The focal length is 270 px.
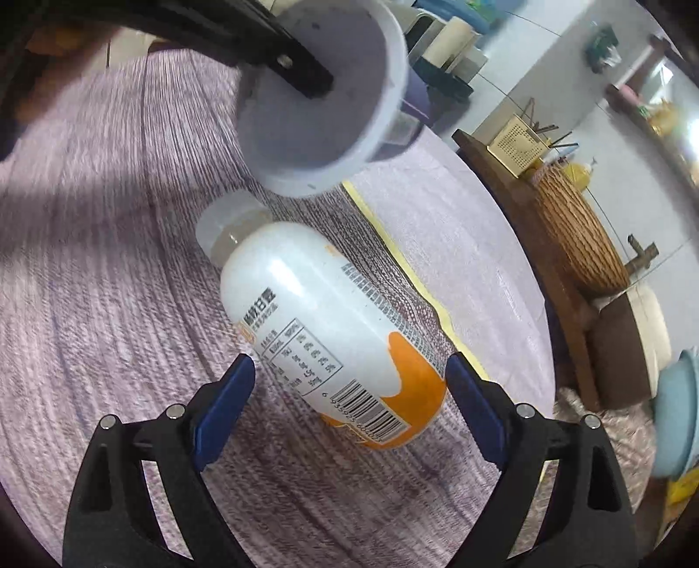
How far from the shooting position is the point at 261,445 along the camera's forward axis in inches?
4.49

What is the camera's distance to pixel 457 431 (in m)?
0.165

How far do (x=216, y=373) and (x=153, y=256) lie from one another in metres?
0.081

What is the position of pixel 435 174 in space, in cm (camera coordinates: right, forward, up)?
(11.6, 33.2, 14.6)

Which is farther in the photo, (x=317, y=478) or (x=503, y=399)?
(x=317, y=478)

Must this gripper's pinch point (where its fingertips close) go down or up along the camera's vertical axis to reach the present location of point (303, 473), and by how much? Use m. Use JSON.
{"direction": "down", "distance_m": 0.064}

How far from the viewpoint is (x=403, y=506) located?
12.3 centimetres

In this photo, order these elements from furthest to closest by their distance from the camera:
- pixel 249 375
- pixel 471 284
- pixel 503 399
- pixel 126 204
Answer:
1. pixel 471 284
2. pixel 126 204
3. pixel 249 375
4. pixel 503 399

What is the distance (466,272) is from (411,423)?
0.189 m

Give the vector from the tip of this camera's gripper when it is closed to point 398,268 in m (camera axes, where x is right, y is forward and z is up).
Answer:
(0.038, 0.086, 0.048)

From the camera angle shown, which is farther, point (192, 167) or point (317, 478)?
point (192, 167)

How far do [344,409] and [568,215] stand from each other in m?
0.585

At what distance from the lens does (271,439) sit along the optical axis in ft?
0.386

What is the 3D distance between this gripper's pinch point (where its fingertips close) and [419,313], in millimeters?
90

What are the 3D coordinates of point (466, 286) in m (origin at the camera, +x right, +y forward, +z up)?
(0.113, 0.243, -0.004)

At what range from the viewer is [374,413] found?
0.333 ft

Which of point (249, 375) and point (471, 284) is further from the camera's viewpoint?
point (471, 284)

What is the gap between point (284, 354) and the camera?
0.338ft

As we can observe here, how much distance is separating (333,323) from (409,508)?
137mm

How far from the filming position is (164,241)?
13.8cm

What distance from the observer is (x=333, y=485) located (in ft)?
0.384

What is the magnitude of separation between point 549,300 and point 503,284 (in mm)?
278

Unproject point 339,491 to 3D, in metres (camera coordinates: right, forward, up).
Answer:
(-0.006, 0.116, -0.116)

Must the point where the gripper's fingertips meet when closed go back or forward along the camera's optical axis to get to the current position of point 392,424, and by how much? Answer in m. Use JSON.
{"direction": "back", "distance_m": 0.027}

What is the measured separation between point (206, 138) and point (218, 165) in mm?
43

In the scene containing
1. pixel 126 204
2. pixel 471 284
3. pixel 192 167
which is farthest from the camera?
pixel 471 284

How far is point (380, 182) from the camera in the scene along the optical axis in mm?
262
